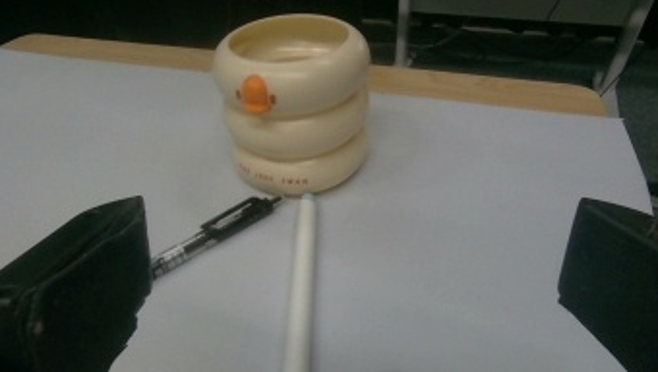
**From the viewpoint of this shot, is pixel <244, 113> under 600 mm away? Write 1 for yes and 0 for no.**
1

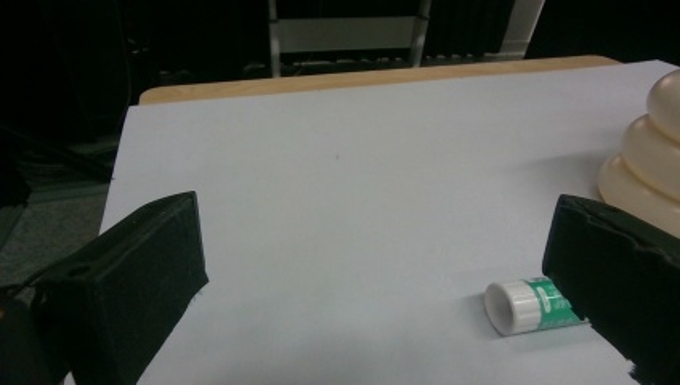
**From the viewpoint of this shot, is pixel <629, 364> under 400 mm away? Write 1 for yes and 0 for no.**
1

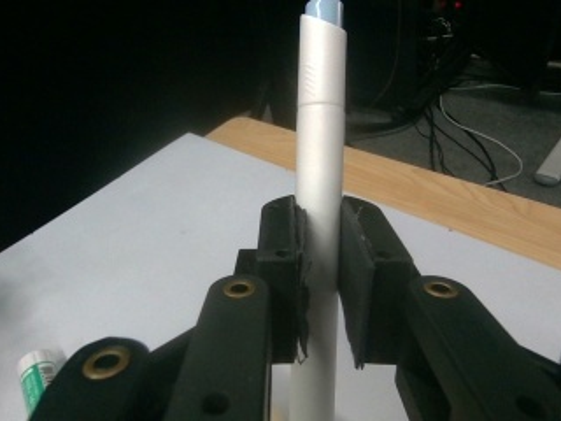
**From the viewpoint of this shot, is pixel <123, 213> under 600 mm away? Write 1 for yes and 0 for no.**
1

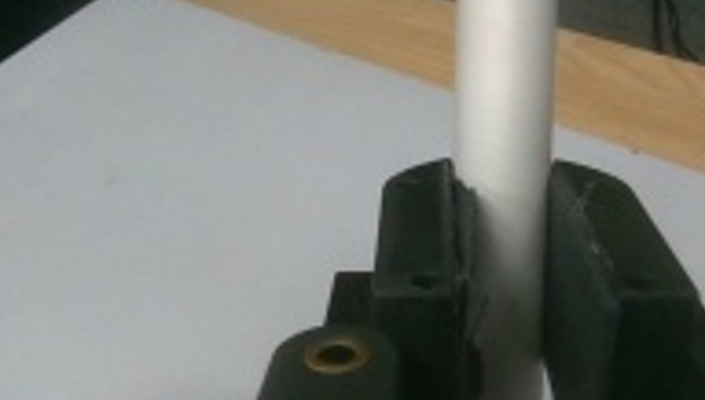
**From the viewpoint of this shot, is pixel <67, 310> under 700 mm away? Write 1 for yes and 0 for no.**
1

